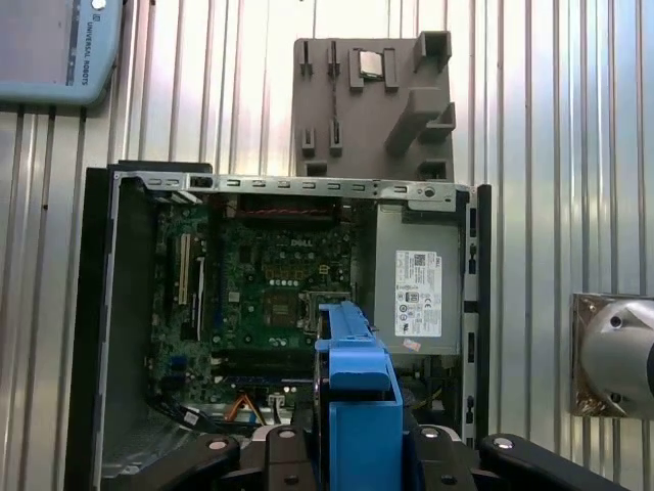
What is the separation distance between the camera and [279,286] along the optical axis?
506mm

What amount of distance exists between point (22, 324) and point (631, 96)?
0.87 meters

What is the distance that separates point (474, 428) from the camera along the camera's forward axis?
13.96 inches

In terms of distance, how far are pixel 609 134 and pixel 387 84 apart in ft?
1.04

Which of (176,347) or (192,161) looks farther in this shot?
(192,161)

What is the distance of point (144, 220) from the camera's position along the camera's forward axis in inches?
17.83

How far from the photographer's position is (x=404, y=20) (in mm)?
554

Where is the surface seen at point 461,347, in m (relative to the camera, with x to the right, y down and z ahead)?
(0.122, 0.086, 0.363)

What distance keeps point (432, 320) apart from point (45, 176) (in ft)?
1.69

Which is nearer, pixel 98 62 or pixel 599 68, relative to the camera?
pixel 98 62

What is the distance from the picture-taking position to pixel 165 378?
1.592 feet

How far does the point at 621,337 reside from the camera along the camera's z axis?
1.573ft

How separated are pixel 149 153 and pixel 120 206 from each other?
197mm

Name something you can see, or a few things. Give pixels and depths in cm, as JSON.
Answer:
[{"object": "case", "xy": [96, 338], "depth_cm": 34.2}, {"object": "grey power supply", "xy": [418, 291], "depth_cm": 37.1}, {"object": "motherboard", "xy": [271, 286], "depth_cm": 50.5}, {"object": "disk", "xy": [359, 408], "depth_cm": 12.0}]

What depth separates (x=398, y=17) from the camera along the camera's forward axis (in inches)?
21.83

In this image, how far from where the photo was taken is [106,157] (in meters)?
0.53

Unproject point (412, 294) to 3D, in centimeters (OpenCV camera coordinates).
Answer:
(7.9, 3.9, 37.0)

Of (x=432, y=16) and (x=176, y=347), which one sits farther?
(x=432, y=16)
